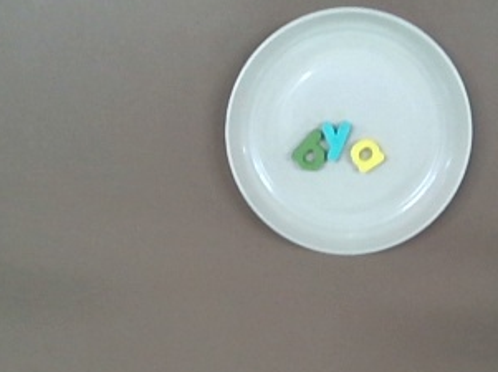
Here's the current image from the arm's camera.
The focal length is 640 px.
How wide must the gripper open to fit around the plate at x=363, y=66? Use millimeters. approx. 198 millimetres
